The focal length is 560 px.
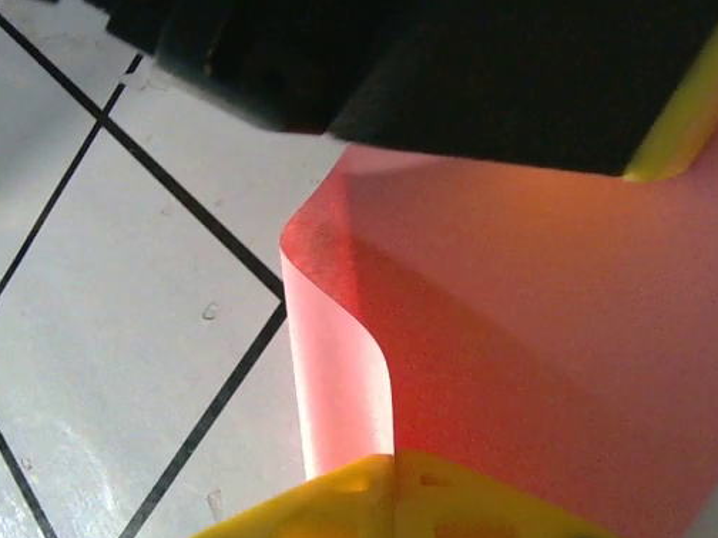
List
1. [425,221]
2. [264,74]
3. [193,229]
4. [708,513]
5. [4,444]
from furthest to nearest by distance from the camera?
1. [4,444]
2. [193,229]
3. [425,221]
4. [708,513]
5. [264,74]

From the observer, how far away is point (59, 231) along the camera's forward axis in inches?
7.28

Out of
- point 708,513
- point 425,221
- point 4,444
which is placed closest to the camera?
point 708,513

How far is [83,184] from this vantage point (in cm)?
18.3

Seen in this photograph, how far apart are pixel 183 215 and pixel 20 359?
0.256 feet

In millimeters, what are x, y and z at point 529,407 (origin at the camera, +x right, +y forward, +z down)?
(32, 104, 26)

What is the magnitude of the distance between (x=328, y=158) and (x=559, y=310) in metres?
0.066

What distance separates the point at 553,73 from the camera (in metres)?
0.061

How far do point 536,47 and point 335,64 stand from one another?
0.022m

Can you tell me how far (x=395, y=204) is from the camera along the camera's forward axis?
126 mm

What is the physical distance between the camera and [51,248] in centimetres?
18.5

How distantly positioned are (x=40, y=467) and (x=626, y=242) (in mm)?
171

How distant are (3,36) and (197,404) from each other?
0.179 m

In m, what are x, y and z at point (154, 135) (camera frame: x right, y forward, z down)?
(-0.061, 0.170, -0.040)

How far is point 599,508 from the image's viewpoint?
0.314 ft

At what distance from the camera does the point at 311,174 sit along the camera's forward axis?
139 mm

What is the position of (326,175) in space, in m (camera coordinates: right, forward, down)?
(-0.008, 0.137, -0.023)

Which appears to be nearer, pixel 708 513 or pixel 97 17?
pixel 708 513

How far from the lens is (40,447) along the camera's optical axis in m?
0.170

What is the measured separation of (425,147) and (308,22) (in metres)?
0.018

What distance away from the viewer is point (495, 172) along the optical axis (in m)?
0.116

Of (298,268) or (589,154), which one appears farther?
(298,268)
